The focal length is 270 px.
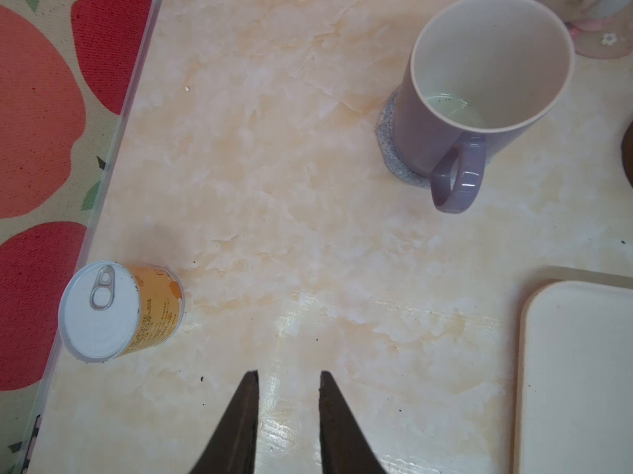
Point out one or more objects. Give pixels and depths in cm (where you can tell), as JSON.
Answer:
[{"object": "grey woven coaster", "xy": [388, 143], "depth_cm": 25.8}, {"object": "small ring-pull can", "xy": [120, 309]}, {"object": "lavender cup", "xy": [484, 82], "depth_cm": 22.9}]

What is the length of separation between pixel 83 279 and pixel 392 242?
0.869 feet

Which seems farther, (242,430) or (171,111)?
(171,111)

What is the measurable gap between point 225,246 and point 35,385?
0.985 feet

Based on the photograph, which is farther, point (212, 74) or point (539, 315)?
point (212, 74)

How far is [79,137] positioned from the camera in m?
0.300

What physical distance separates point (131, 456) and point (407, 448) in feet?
0.806

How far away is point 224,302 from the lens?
0.250 meters

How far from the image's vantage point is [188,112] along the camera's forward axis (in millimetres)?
289

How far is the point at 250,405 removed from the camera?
75mm

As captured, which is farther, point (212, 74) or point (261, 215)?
point (212, 74)

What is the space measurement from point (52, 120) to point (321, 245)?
1.082 feet

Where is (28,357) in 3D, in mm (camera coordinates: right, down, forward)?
(-339, 134, 279)

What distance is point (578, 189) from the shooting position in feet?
0.799

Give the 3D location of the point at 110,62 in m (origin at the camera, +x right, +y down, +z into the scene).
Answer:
(-0.279, -0.222, 0.327)

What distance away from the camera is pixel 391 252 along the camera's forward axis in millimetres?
246

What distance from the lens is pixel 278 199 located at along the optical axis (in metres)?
0.263

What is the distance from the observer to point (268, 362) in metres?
0.238
